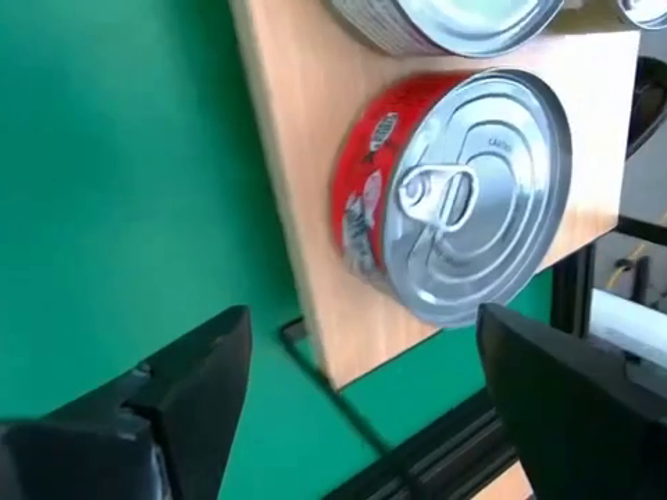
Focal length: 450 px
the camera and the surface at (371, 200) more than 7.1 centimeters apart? Yes
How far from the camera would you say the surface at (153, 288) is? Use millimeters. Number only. 176
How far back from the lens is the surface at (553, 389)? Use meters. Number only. 0.077
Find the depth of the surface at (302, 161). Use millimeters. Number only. 144
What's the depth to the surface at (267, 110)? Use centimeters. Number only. 13.6
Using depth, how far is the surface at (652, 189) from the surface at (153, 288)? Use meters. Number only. 2.500
